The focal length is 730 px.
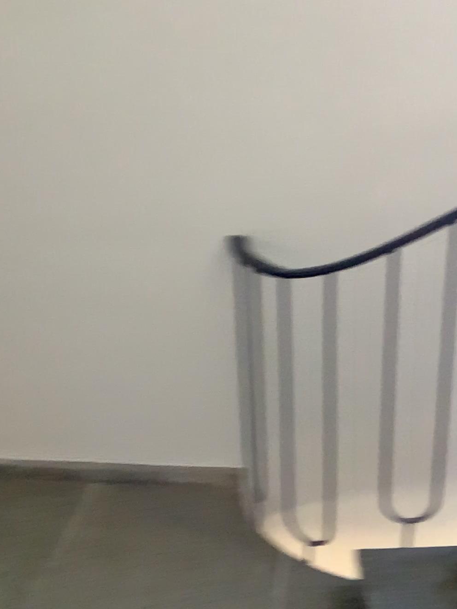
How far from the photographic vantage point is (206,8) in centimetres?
192

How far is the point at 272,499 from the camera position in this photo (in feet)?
8.29

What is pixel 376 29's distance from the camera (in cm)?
189

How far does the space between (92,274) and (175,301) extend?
27 centimetres

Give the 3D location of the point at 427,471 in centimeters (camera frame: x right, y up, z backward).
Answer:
(65, -54, -237)

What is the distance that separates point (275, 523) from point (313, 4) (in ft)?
5.51

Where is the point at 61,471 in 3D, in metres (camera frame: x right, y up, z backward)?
(-0.58, -0.58, -2.57)

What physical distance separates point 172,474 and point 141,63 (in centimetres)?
135

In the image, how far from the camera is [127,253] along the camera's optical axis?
2236mm

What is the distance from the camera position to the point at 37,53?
6.66ft

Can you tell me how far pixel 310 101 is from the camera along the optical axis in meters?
1.98

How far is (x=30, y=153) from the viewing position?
2.15 metres

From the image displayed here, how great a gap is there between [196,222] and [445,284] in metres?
0.76

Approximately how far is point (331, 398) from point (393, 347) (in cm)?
27

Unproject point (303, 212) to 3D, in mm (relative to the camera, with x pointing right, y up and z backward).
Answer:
(217, 267, -2111)

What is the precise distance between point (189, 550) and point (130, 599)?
0.24 meters

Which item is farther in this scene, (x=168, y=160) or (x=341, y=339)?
(x=341, y=339)

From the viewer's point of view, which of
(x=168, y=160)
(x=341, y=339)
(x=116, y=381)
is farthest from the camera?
(x=116, y=381)

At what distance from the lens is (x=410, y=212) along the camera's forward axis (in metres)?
2.07

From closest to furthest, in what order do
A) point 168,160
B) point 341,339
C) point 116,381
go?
point 168,160
point 341,339
point 116,381

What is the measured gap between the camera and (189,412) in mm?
2432
